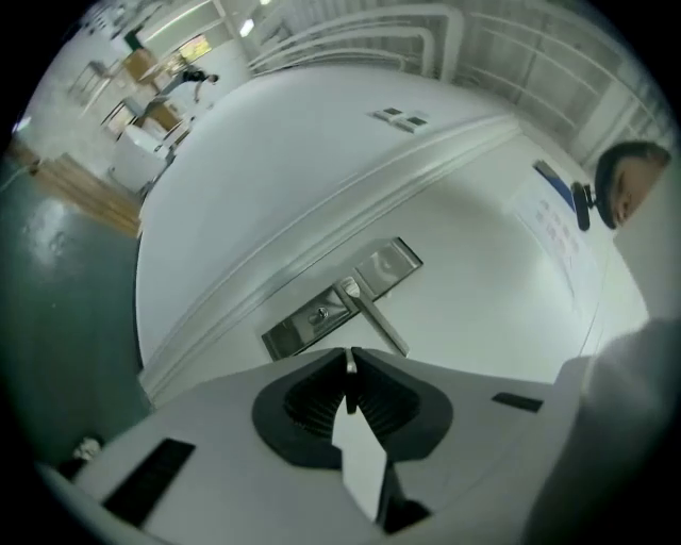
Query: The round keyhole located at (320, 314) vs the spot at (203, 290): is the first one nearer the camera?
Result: Yes
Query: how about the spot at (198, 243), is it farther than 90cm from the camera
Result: No
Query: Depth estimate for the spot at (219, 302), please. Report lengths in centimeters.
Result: That's 31.3cm.
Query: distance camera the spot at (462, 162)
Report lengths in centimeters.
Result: Close to 31.8cm.
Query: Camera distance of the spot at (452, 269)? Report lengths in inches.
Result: That's 10.2in.
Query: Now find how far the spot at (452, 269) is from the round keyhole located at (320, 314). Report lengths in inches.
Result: They're about 9.9in apart.
